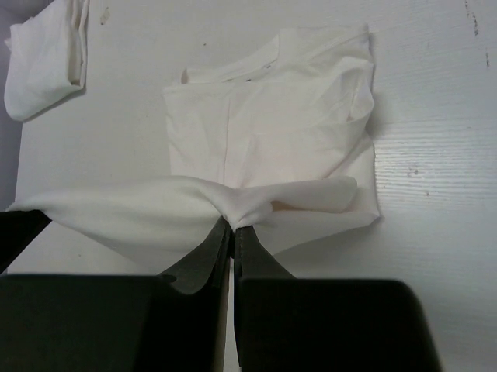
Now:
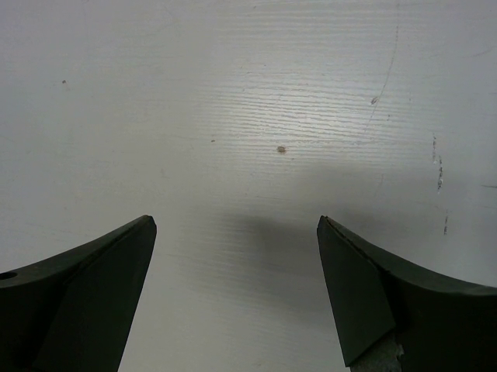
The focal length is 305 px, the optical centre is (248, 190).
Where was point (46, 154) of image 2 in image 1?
[190, 91]
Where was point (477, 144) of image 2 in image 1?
out of view
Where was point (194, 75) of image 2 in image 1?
[287, 15]
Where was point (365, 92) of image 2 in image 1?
out of view
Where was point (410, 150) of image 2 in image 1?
[447, 15]
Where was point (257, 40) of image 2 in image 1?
out of view
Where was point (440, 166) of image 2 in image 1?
[474, 17]
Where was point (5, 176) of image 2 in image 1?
[162, 112]
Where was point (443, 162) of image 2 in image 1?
[476, 14]
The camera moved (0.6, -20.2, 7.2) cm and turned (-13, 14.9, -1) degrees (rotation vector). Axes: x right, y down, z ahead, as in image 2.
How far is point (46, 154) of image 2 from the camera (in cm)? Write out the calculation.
In image 1: (190, 91)
Lens distortion: small
Corrected for the turn = (190, 91) rotated by (13, -14.9, 1) degrees = (91, -10)
Parallax in y = -10 − 154 = -164 px
Pixels from centre = -10 − 190 = -200 px
Depth = (focal length × move down − pixels from centre × move ahead) / parallax = (305 × (-20.2) − (-200) × 7.2) / (-164) = (-6161 − (-1440)) / (-164) = -4721 / (-164) = 28.8 cm
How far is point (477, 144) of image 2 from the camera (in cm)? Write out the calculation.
In image 1: out of view, so can't triangulate
Depth by eye ≈ 19.9 cm
